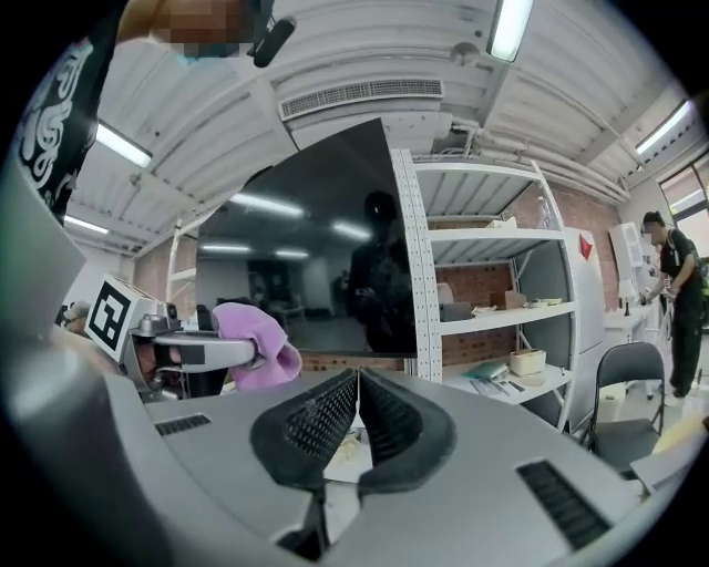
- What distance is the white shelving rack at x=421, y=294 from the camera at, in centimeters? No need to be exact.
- 72 cm.
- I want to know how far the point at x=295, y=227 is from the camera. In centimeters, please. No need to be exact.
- 52 cm.
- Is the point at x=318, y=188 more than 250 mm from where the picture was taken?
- Yes.
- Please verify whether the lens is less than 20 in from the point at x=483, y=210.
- No.
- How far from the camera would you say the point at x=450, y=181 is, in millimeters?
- 901 mm.
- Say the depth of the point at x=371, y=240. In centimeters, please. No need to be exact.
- 42 cm.
